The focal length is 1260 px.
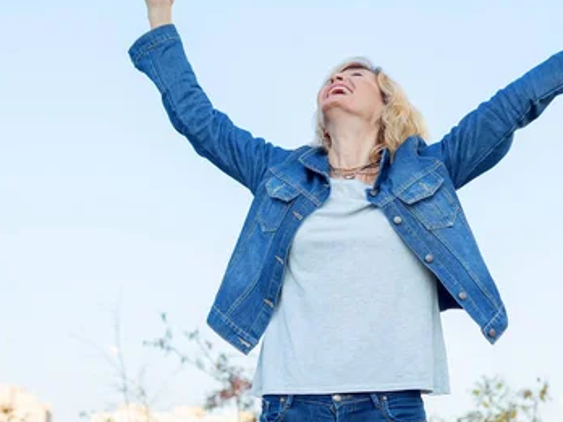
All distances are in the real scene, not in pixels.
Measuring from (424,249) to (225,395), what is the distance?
23.3 ft

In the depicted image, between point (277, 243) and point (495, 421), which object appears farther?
point (495, 421)

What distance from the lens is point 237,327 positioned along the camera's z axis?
9.78 feet

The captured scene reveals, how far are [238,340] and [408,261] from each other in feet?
1.44

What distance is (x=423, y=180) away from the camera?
3.01 m

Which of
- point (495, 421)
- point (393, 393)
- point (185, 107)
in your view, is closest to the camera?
point (393, 393)

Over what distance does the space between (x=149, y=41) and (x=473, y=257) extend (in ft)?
3.56

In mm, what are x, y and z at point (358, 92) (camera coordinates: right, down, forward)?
(191, -294, 3138)

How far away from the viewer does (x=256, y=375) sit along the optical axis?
291 cm

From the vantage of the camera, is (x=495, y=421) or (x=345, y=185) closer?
(x=345, y=185)

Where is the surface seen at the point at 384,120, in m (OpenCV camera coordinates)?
(0.26, -0.23, 3.17)

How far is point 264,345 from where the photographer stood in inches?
116

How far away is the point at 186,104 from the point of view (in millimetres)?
3317

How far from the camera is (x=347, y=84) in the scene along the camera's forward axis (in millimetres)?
3143

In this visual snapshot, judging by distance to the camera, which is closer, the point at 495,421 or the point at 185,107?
the point at 185,107

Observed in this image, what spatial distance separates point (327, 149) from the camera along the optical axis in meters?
3.18

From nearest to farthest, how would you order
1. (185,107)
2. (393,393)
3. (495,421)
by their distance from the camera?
(393,393) → (185,107) → (495,421)

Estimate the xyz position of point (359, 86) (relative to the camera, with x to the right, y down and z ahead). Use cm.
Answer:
(20, -31, 315)

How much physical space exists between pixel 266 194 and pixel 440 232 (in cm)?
44

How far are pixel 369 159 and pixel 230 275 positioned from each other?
1.49 ft

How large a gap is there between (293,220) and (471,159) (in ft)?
1.58

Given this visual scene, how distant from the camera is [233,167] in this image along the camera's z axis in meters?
3.26

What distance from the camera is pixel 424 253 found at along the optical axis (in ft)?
9.59
